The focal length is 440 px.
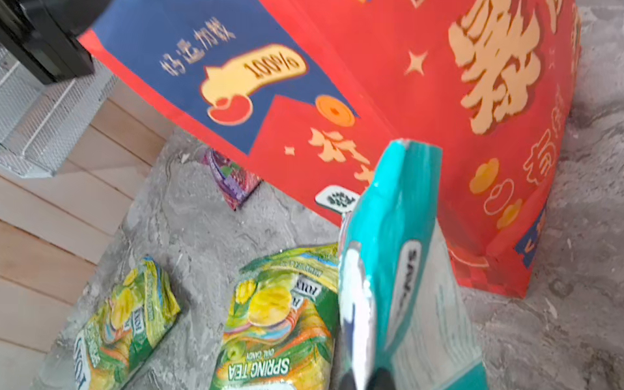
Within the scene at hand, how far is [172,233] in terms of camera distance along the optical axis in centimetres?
63.0

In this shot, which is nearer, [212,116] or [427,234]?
[427,234]

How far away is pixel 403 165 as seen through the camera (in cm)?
9.5

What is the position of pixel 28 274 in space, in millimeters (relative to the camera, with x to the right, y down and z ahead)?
(-436, 110, 759)

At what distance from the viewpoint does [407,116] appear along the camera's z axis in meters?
0.177

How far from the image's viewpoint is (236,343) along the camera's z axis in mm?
400

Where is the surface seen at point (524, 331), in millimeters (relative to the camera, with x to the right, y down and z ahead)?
(134, 80, 270)

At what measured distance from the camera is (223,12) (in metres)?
0.161

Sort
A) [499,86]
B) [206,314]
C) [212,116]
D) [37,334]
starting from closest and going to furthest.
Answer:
[499,86] → [212,116] → [206,314] → [37,334]

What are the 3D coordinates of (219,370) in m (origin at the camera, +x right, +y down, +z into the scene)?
(-0.075, 0.137, 0.402)

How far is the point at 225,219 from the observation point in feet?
1.850

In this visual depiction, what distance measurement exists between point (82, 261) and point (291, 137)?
71.3 centimetres

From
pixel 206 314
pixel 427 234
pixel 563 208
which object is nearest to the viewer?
pixel 427 234

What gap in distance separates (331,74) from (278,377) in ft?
0.823

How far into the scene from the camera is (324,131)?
0.201 m

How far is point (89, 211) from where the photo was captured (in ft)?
2.674

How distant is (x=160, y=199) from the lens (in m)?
0.711

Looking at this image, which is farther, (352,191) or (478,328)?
(478,328)

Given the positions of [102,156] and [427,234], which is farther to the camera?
[102,156]

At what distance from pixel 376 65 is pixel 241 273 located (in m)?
0.324

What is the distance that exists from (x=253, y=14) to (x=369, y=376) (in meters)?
0.122

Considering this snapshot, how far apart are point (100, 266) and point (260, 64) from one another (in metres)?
0.645
